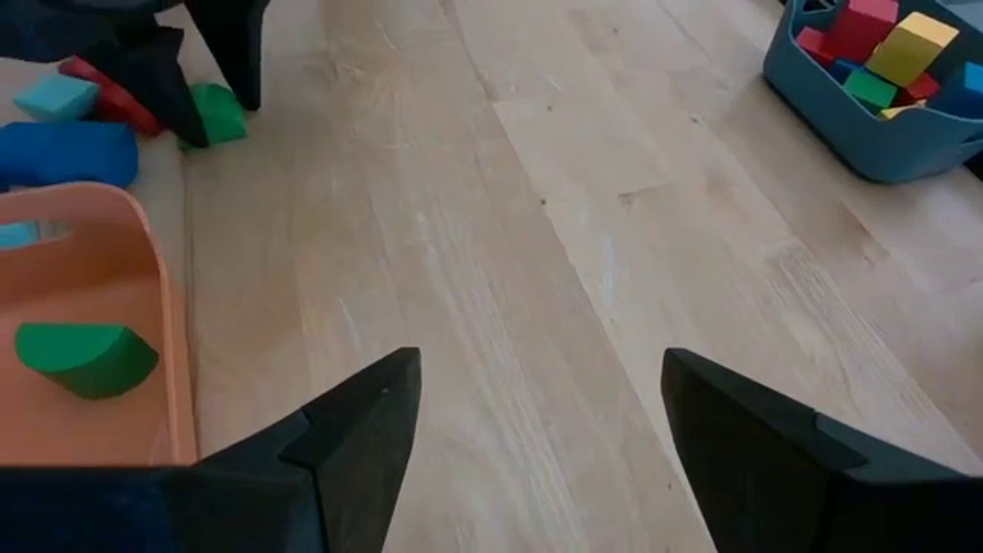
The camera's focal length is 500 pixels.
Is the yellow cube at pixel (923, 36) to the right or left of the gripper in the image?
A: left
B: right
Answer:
B: right
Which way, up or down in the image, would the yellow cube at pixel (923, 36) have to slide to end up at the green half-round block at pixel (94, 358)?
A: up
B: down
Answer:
B: down
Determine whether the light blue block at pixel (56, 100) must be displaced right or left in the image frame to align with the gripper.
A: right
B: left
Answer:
A: right
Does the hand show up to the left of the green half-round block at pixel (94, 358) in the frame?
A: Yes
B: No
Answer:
B: No
